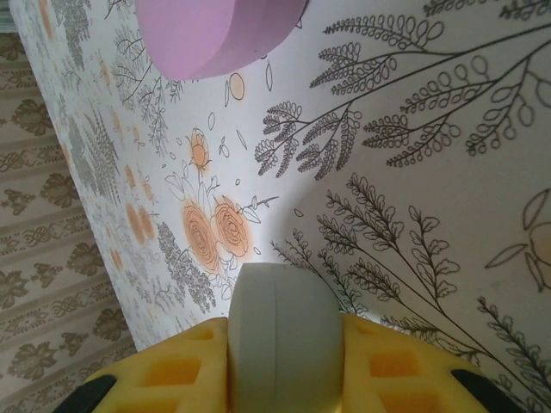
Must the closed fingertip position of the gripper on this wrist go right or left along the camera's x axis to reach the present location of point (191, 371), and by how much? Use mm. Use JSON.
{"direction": "left", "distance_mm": 18}

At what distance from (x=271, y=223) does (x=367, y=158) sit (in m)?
0.053

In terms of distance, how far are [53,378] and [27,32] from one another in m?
0.586

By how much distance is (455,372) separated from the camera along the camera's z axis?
6.4 centimetres

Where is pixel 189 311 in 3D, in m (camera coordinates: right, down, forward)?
(-0.067, 0.080, 0.255)

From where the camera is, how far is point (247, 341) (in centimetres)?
7.6

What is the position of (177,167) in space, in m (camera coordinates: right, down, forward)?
(-0.054, -0.021, 0.182)

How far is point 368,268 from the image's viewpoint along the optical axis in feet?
0.310

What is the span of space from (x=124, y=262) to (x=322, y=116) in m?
0.404

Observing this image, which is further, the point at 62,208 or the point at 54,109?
the point at 62,208

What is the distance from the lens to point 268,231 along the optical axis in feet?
0.426

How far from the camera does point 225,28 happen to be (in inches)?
2.87

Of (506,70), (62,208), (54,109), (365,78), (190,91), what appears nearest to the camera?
(506,70)

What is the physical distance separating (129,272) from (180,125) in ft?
1.030

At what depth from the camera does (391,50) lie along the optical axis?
7.0 cm

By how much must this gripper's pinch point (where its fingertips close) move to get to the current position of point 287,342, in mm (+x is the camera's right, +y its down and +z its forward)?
(1, -4, -16)

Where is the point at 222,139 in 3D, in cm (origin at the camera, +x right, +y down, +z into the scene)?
(-2.2, -2.7, 13.6)

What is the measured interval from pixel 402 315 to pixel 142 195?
22.1 cm

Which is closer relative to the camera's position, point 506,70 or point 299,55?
point 506,70

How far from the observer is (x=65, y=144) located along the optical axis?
1.736ft

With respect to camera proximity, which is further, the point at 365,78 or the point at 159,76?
the point at 159,76

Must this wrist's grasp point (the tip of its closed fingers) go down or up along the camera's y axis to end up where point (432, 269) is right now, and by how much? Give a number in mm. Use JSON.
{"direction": "up", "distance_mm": 21}

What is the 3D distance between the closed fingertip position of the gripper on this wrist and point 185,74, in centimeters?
7.7

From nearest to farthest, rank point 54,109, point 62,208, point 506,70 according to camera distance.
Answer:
point 506,70, point 54,109, point 62,208

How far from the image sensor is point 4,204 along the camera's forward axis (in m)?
0.590

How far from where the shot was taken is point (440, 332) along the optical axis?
0.082 meters

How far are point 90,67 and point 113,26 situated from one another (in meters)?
0.085
